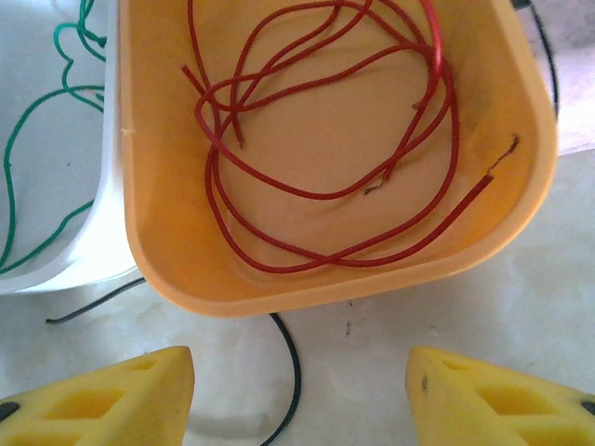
Project the fingertip-to-orange bin at (158, 269) vector onto the approach axis: how long is it, in cm? Round it. Leave out the unit.
=> 5
Does the orange bin at (158, 269) lie on the left-hand or right-hand side of the gripper?
=> left
